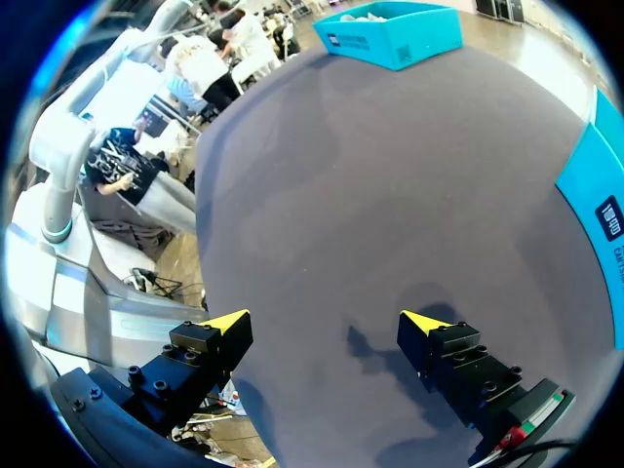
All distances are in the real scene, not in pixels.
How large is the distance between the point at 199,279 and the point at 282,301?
1787 millimetres

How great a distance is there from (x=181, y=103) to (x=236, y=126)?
3826 millimetres

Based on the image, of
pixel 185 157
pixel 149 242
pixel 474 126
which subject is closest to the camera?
pixel 474 126

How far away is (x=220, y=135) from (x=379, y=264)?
2.333 ft

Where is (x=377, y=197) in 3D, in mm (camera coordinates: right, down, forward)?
(73, -59, 276)

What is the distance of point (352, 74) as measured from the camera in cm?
40.0

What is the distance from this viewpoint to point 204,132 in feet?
2.427

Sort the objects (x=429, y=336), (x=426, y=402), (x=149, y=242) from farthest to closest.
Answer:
1. (x=149, y=242)
2. (x=426, y=402)
3. (x=429, y=336)

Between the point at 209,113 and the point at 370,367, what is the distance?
3.907 meters

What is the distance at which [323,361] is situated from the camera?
23.9 centimetres

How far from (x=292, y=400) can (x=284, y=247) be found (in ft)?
0.801

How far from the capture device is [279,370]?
0.851ft

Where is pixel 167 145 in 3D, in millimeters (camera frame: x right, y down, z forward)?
(-3335, -1980, 3011)

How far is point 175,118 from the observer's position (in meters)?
3.088

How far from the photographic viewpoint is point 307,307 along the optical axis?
0.893 feet

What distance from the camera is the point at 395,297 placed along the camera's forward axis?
8.96 inches

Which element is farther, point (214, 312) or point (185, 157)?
point (185, 157)

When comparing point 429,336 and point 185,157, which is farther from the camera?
point 185,157

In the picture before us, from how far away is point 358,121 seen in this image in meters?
0.336

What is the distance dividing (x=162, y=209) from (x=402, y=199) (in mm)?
1635

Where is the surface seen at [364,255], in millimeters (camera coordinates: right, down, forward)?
(49, 21, 260)

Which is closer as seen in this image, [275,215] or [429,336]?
[429,336]

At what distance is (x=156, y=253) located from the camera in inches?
90.06
